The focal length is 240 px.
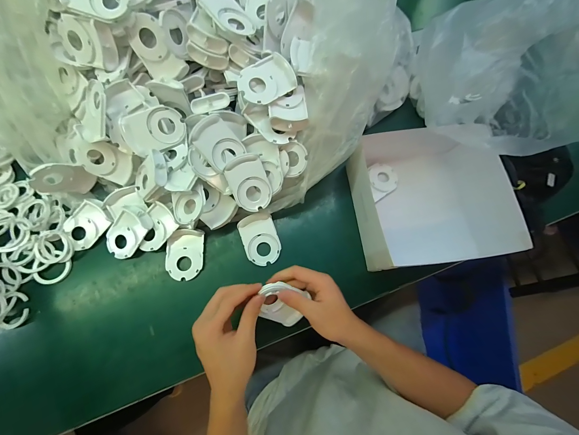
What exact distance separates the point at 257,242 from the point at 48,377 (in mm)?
346

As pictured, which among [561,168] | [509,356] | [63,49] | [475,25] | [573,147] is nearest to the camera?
[475,25]

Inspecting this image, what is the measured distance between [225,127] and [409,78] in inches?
14.68

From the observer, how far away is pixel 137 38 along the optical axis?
1.130ft

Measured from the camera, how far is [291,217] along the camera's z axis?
43.1 cm

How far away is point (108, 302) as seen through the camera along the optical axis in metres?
0.372

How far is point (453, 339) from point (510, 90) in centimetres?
89.2

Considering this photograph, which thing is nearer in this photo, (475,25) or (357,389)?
(475,25)

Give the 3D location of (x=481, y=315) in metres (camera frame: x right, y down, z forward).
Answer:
(0.736, 0.374, 0.940)

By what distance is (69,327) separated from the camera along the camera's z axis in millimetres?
360

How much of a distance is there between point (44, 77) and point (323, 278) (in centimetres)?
52.0

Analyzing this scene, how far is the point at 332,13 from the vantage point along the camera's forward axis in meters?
0.337

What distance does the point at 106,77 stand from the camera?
363mm

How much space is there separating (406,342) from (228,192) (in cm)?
49.2

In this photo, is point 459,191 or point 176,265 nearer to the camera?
point 176,265

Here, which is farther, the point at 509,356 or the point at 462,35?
the point at 509,356

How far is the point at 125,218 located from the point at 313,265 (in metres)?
0.316

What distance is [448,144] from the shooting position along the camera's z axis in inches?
15.90

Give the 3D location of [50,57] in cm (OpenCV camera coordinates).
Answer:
(-34.3, -23.0, 35.2)

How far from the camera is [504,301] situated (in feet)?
3.165

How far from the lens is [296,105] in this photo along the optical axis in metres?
0.360

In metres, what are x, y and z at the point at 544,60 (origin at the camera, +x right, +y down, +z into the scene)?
(0.365, -0.224, 0.350)

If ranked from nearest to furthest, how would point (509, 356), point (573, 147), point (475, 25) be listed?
point (475, 25) → point (573, 147) → point (509, 356)
